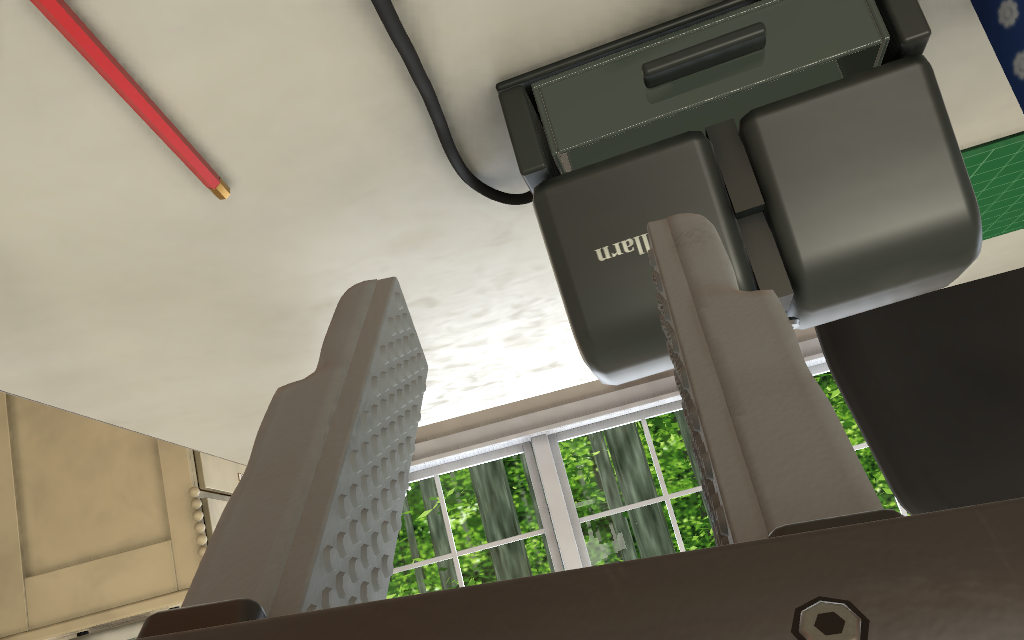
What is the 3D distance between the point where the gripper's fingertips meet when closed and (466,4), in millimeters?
203

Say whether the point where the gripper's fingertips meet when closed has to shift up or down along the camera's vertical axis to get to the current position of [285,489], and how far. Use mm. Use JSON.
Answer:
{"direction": "down", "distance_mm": 24}

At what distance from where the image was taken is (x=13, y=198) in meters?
0.367

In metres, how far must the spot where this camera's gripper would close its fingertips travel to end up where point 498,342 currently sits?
0.642

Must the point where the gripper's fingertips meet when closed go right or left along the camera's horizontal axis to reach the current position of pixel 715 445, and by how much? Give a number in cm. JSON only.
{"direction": "right", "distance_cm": 1.8}

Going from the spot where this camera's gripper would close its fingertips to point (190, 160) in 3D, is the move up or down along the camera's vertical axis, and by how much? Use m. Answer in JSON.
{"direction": "up", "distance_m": 0.062}

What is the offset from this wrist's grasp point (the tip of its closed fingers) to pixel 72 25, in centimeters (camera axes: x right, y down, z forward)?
(-14.1, -8.8, 12.0)

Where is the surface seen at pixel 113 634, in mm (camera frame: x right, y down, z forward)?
(-792, 625, 1734)

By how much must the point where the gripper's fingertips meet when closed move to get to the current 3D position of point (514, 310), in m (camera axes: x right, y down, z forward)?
(-0.001, -0.004, 0.558)

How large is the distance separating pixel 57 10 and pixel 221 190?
5.23 inches

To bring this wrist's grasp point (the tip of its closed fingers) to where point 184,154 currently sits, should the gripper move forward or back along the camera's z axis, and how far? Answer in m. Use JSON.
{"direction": "forward", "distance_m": 0.203}

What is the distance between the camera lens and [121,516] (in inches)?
69.53

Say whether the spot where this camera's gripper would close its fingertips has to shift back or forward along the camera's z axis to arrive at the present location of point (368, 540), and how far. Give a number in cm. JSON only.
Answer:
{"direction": "back", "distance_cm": 4.2}

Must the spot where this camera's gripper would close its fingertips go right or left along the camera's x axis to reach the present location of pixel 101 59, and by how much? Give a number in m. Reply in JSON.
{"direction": "left", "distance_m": 0.140}

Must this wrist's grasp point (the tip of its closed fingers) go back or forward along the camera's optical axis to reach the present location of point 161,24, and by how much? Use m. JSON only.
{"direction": "forward", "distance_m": 0.138}

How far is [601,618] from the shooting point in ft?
0.202

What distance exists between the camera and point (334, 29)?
12.42 inches

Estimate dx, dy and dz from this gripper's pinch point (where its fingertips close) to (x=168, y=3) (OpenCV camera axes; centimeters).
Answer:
(-11.4, -9.8, 12.9)
